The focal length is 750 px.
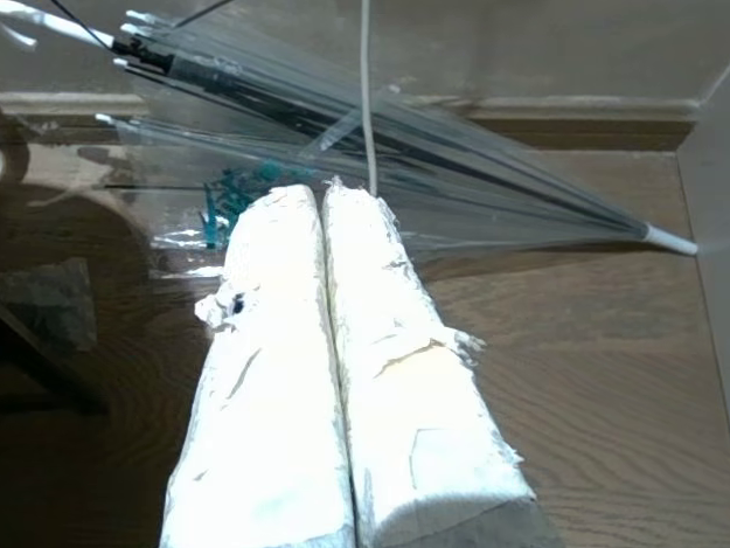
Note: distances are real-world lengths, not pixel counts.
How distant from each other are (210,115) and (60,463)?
13.72 inches

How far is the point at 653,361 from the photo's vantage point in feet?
2.52

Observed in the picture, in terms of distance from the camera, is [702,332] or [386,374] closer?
[386,374]

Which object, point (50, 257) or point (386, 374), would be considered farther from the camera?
point (50, 257)

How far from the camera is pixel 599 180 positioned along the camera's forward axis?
844 mm

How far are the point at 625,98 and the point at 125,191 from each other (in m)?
0.52

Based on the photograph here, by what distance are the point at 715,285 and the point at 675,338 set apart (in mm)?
62

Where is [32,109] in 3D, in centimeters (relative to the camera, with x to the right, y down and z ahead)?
(-35.8, -17.7, 76.7)

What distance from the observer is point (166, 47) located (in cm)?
62.0

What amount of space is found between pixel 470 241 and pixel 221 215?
246mm

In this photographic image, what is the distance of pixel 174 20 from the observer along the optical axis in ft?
2.13

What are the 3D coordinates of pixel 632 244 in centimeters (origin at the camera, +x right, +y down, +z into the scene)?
(26.3, -3.0, 80.8)

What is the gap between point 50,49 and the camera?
0.69 metres

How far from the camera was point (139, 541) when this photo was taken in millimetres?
651

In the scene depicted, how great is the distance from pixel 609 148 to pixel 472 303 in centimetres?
23.6

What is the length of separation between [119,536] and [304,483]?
0.65 meters

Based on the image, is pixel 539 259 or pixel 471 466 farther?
pixel 539 259

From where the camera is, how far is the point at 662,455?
29.19 inches

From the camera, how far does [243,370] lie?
85 millimetres

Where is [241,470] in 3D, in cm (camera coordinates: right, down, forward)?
(-1.2, 1.9, 7.4)

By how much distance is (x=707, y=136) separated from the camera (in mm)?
789
